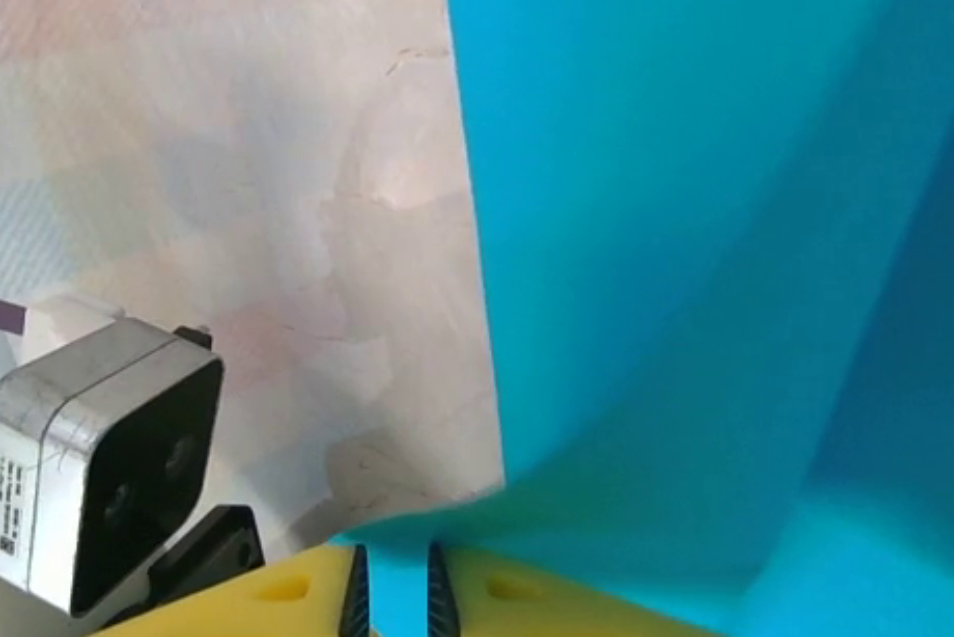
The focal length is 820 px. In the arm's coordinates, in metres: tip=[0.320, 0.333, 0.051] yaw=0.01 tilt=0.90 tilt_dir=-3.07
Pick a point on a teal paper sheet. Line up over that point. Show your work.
Teal paper sheet: pixel (714, 108)
Going straight down, the gripper lands at: (588, 458)
Gap right in the image ≈ 0.008 m
Gap up in the image ≈ 0.050 m
Image right, in the arm's axes = (cos(yaw), sin(yaw)) = (cos(0.01), sin(0.01)) = (1.000, 0.010)
Image up, in the arm's axes = (-sin(yaw), cos(yaw)) = (-0.010, 1.000)
Move = gap right × image right + gap up × image up = 0.008 × (1.000, 0.010) + 0.050 × (-0.010, 1.000) = (0.007, 0.050) m
Goal = tip + move = (0.320, 0.333) + (0.007, 0.050) = (0.327, 0.383) m
Distance to move = √(0.007² + 0.050²) = 0.050 m
Lined up before moving (within 0.02 m)? 0.050 ≥ 0.02, so no
